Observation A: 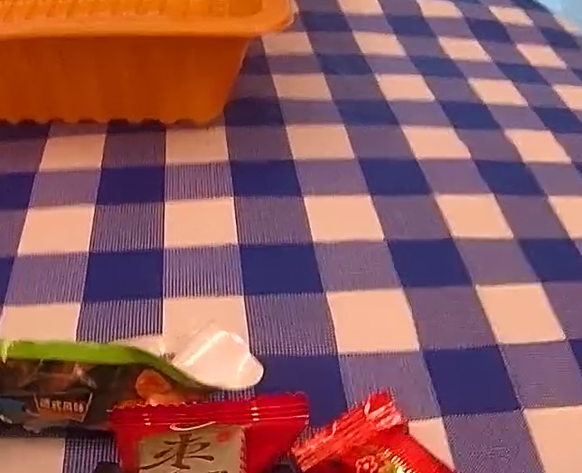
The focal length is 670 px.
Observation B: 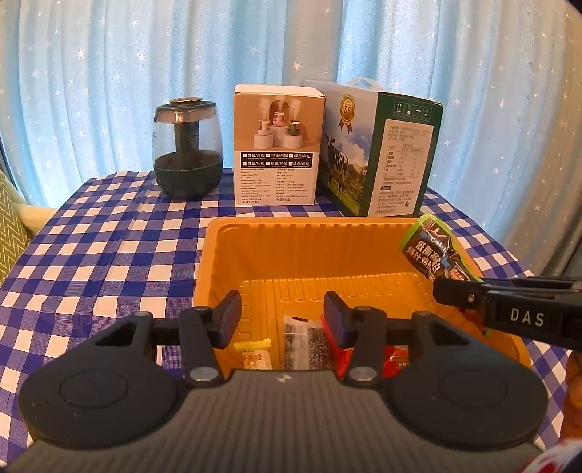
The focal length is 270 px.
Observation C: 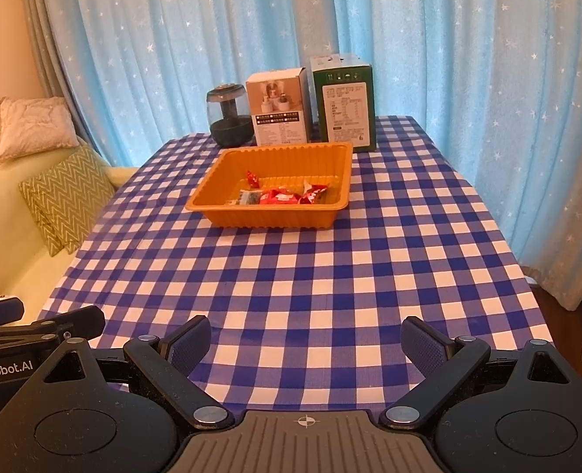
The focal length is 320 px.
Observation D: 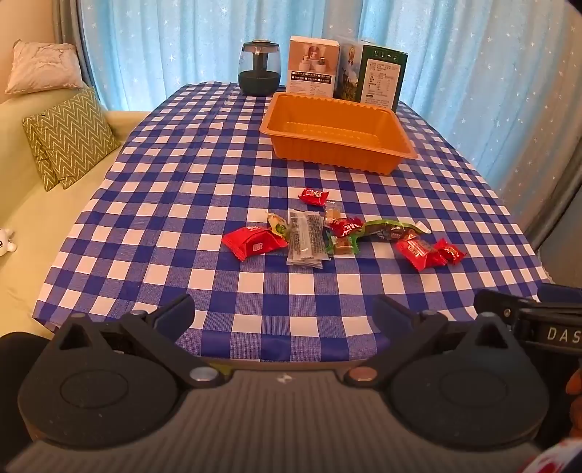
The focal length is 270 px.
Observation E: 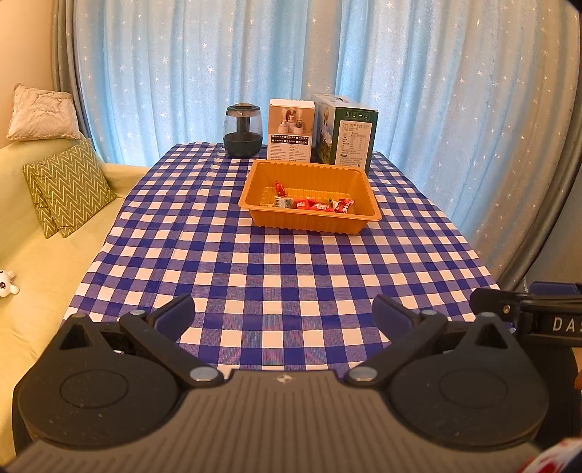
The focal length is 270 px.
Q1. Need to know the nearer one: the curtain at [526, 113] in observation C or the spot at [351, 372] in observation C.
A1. the spot at [351, 372] in observation C

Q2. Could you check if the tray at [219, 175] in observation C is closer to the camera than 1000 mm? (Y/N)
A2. Y

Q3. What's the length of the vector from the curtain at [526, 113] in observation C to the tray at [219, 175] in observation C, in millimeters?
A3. roughly 897 mm

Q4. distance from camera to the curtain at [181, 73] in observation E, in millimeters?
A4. roughly 999 mm

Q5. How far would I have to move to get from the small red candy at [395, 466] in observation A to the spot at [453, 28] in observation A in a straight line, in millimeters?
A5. roughly 343 mm

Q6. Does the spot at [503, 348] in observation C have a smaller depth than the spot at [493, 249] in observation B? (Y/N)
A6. Y

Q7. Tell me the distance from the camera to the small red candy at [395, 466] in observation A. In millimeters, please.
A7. roughly 165 mm

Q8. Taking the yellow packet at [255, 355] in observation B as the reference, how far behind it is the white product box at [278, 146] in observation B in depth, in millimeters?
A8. roughly 189 mm

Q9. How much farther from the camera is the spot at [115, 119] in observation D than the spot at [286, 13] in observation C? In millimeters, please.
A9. 172 mm

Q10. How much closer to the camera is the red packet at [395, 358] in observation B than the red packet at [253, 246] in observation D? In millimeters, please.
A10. 136 mm

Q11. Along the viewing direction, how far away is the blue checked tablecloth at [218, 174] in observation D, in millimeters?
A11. roughly 442 mm

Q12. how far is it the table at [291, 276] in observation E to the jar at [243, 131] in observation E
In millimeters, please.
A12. roughly 570 mm

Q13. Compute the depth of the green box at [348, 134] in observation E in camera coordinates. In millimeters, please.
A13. roughly 701 mm

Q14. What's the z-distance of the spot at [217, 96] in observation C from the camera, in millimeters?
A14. roughly 820 mm

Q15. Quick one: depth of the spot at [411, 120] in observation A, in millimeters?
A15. roughly 336 mm

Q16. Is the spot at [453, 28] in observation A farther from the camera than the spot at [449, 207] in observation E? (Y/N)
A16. N

